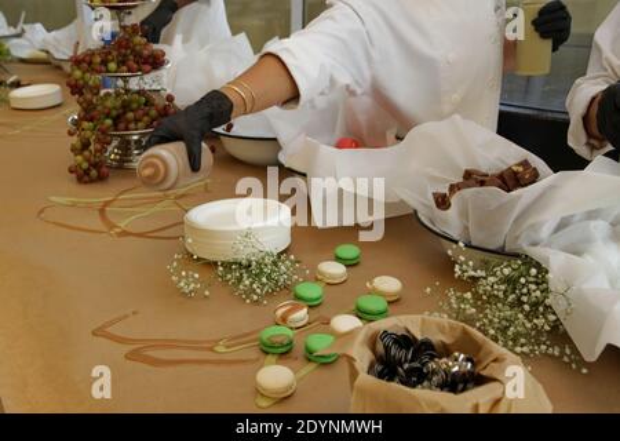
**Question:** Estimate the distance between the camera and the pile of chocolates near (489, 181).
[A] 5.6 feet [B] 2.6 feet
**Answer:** A

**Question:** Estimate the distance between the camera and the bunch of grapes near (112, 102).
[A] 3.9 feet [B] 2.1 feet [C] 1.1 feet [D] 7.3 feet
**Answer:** D

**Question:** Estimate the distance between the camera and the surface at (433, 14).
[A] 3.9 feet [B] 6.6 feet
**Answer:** B

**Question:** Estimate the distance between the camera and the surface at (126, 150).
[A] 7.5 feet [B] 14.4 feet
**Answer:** A

